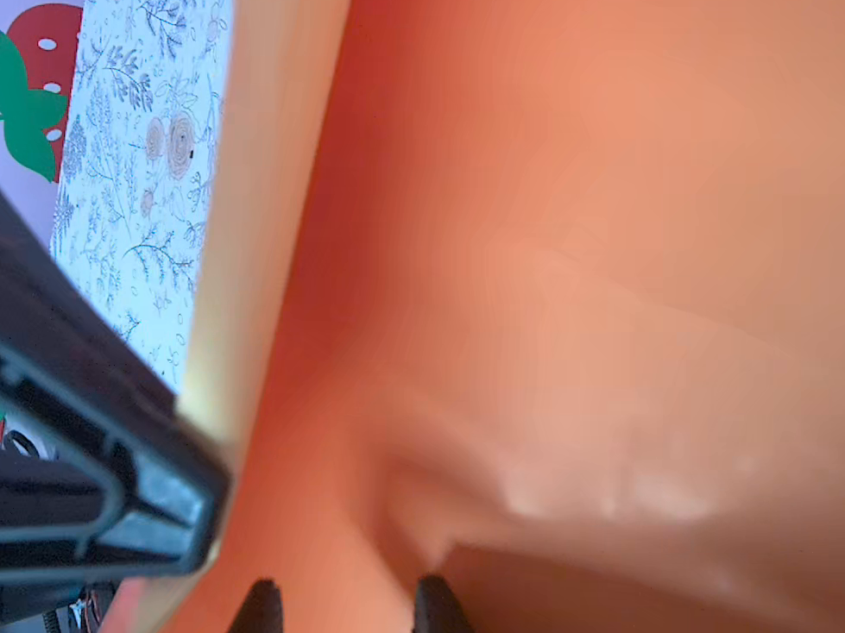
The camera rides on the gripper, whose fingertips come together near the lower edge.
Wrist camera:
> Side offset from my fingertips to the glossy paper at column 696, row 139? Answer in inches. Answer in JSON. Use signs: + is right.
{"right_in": 1.3}
